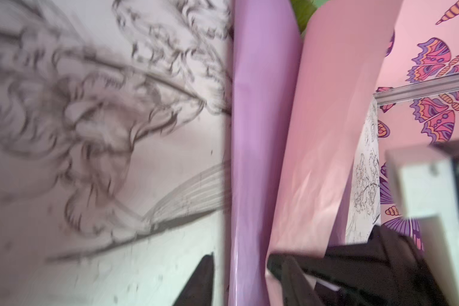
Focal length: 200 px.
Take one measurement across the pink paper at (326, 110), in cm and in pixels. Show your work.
Actual size ~ 5.6 cm
Opposite edges: (294, 100), (364, 122)
Size in pixels = sqrt((364 - 294)**2 + (122 - 100)**2) = 73 px
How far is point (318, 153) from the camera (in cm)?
14.3
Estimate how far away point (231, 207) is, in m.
0.171
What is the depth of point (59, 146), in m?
0.096
